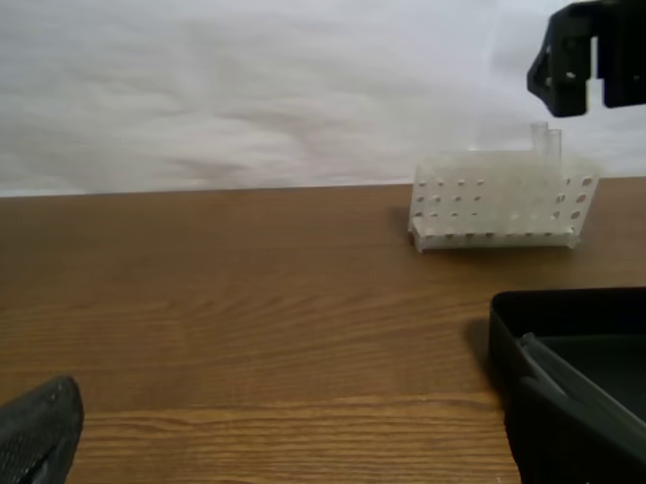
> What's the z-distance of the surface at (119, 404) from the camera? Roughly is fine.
30cm
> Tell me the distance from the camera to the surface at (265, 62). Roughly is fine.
55cm
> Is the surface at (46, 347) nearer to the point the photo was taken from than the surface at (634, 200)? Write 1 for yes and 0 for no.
1
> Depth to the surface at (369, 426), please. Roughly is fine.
30cm
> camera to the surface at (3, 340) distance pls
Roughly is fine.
35cm
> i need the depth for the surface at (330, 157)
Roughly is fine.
62cm
